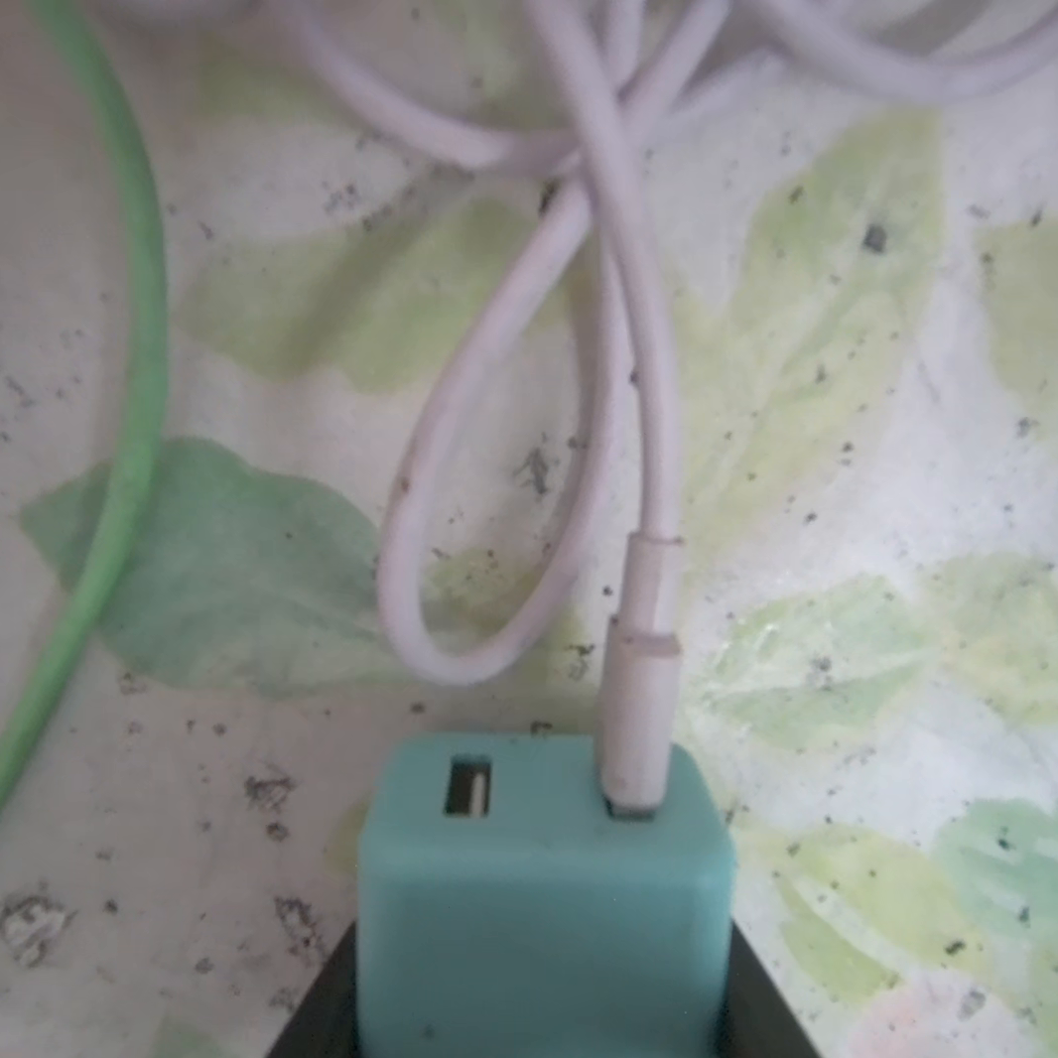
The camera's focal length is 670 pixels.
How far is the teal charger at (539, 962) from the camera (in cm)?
7.0
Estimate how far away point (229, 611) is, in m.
0.09
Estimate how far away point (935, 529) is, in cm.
9.7
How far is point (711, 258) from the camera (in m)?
0.09
